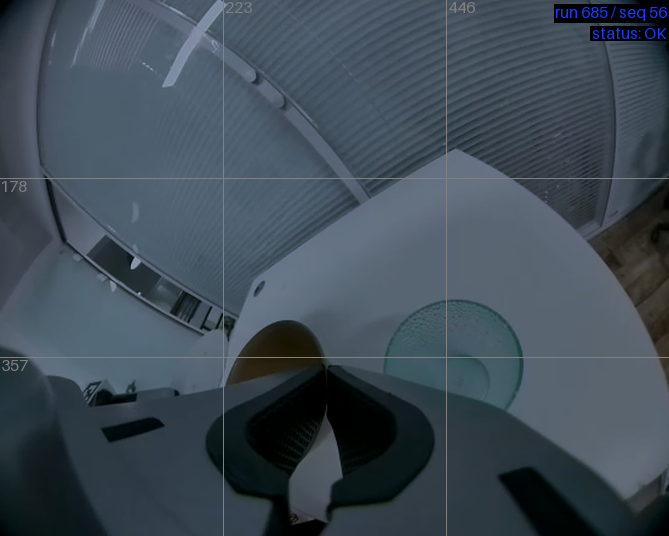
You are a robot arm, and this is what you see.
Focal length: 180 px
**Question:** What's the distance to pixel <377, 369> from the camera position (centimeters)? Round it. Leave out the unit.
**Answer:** 20

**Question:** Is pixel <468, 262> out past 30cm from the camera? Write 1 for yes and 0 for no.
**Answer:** 0

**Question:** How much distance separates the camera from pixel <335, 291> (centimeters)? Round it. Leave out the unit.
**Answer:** 34

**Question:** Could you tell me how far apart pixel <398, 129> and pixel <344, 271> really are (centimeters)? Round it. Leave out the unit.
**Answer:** 40

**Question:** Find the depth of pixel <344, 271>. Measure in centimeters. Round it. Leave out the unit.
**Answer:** 36

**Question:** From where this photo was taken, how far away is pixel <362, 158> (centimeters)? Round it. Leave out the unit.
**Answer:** 46

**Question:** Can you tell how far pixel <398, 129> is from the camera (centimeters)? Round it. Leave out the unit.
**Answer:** 40

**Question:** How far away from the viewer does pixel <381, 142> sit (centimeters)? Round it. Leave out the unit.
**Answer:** 43

